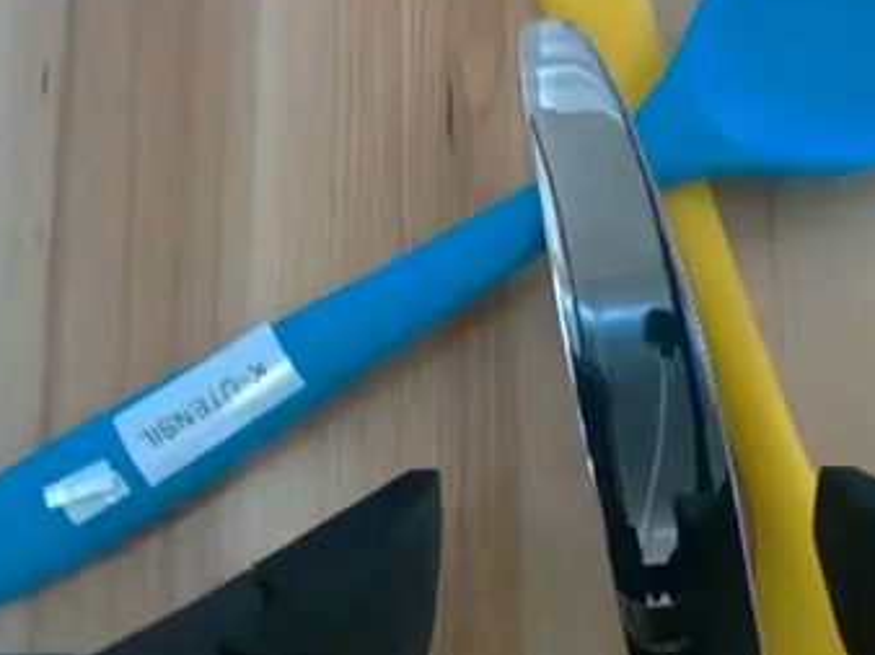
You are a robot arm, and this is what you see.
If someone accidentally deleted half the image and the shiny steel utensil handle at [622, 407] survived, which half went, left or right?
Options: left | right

left

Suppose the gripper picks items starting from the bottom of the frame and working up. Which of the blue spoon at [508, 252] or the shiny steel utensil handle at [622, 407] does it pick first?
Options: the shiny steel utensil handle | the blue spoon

the shiny steel utensil handle

